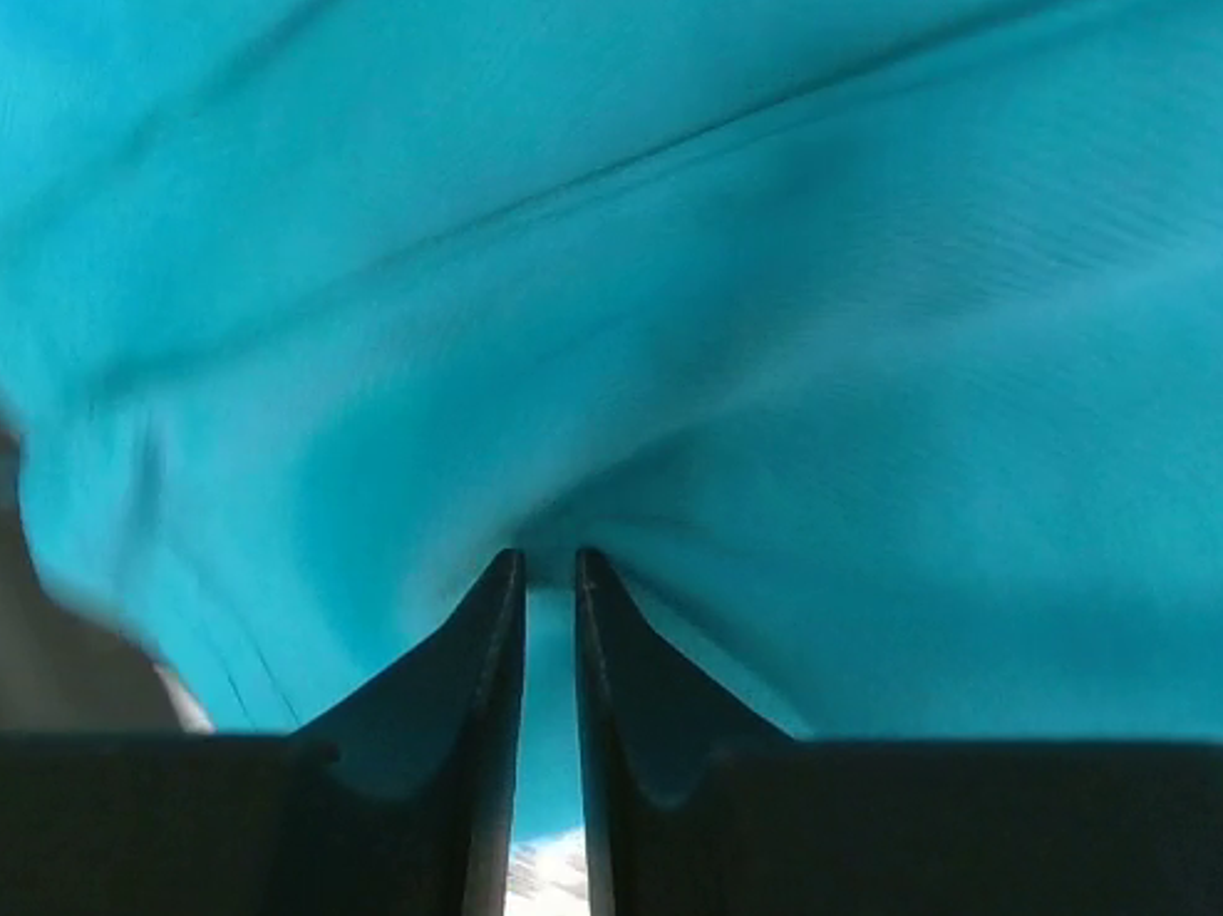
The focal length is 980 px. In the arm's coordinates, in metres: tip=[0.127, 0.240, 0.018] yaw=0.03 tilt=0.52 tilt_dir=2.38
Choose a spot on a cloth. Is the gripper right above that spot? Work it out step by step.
Cloth: pixel (829, 234)
Spot straight below the gripper: (547, 570)
Gap right in the image ~ 0.035 m
Gap up in the image ~ 0.057 m
Image right, in the arm's axes = (cos(yaw), sin(yaw)) = (cos(0.03), sin(0.03)) = (1.000, 0.030)
Image up, in the arm's axes = (-sin(yaw), cos(yaw)) = (-0.030, 1.000)
Move = gap right * image right + gap up * image up = 0.035 * (1.000, 0.030) + 0.057 * (-0.030, 1.000) = (0.033, 0.058) m
Target = tip + move = (0.127, 0.240) + (0.033, 0.058) = (0.160, 0.298) m
Length of the move = sqrt(0.033**2 + 0.058**2) = 0.067 m
Lined up (within 0.02 m)? 0.067 >= 0.02, so no
